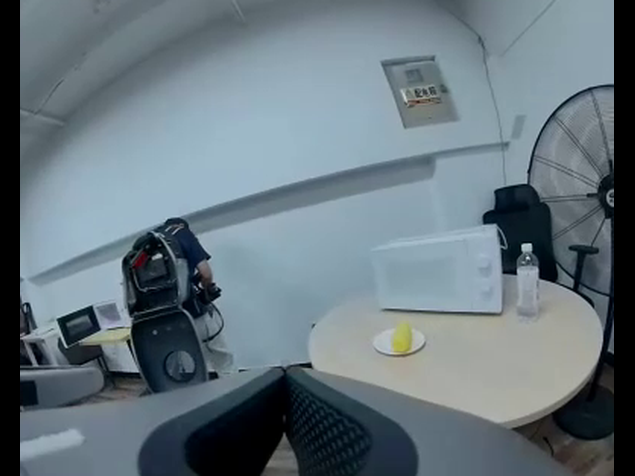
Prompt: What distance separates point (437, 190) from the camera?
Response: 1.64 metres.

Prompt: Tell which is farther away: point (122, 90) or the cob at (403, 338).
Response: Point (122, 90).

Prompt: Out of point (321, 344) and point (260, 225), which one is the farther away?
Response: Point (260, 225).

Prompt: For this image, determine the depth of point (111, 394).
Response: 1.50 metres.

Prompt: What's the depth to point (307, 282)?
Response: 1.73 metres.

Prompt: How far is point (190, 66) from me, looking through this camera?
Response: 1.55 metres.

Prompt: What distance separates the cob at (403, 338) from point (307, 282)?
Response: 1.17 metres.

